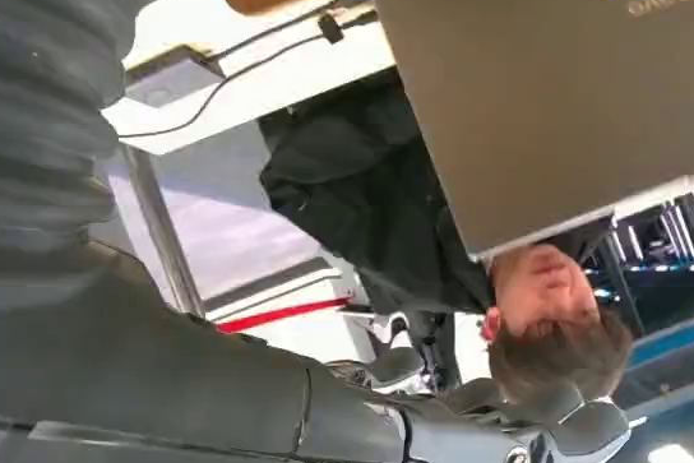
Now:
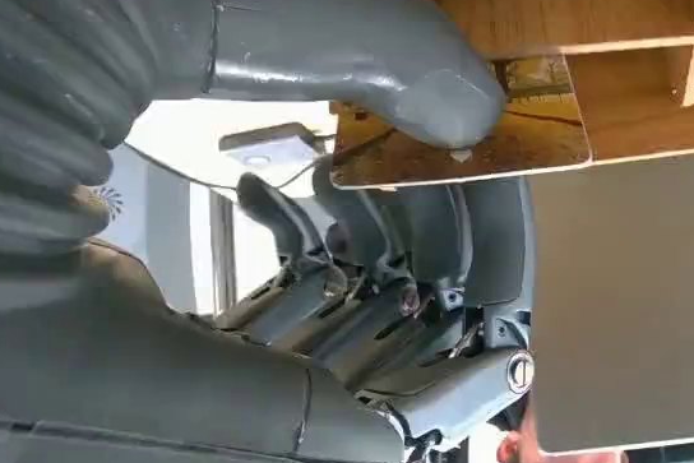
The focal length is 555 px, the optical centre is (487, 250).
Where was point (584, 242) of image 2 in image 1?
[472, 79]
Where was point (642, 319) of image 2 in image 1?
[534, 130]
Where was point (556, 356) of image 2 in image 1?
[466, 178]
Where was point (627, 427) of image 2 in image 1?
[536, 218]
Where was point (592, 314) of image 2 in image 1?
[490, 136]
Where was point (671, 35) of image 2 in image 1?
out of view
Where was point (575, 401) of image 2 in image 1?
[489, 209]
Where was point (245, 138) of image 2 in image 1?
[140, 79]
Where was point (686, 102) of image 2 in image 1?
out of view
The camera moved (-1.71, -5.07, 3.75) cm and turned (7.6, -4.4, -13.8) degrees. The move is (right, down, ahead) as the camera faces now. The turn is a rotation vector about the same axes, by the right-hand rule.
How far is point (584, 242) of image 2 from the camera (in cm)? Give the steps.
Match in image 1: (472, 79)
Lens distortion: small
Corrected for the turn = (472, 79) rotated by (-7.6, 4.4, 13.8) degrees = (546, 162)
Disparity in y = 162 - 242 = -80 px
Pixels from centre = 162 - 250 = -88 px
Depth = (focal length * move down - pixels from centre * move ahead) / disparity = (555 * (-5.07) - (-88) * 3.75) / (-80) = (-2813.85 - (-330)) / (-80) = -2483.85 / (-80) = 31.0 cm
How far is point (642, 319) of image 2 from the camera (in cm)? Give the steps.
Match in image 1: (534, 130)
Lens distortion: small
Corrected for the turn = (534, 130) rotated by (-7.6, 4.4, 13.8) degrees = (594, 223)
Disparity in y = 223 - 319 = -96 px
Pixels from centre = 223 - 250 = -27 px
Depth = (focal length * move down - pixels from centre * move ahead) / disparity = (555 * (-5.07) - (-27) * 3.75) / (-96) = (-2813.85 - (-101.25)) / (-96) = -2712.6 / (-96) = 28.3 cm
